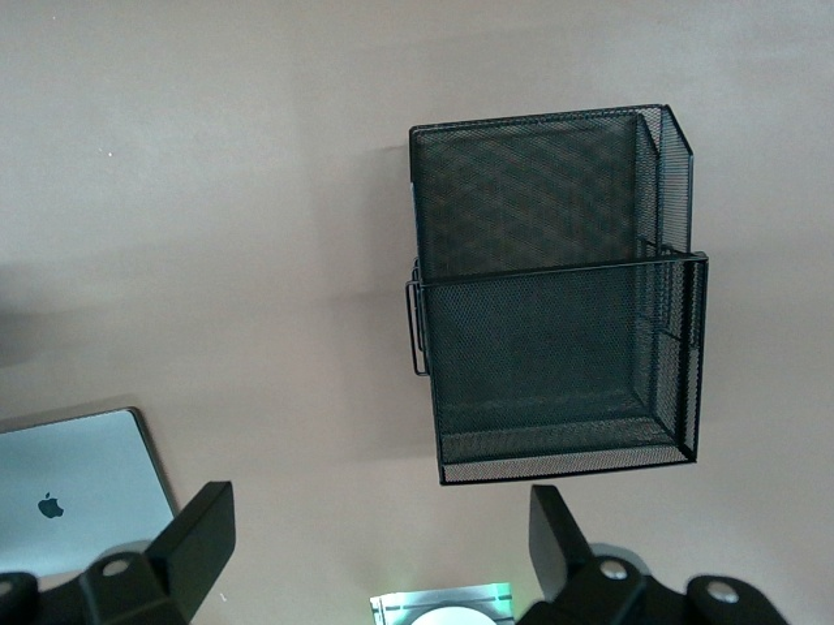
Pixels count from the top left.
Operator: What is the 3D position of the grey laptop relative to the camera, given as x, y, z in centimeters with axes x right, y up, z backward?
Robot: (-43.5, -22.0, -64.4)
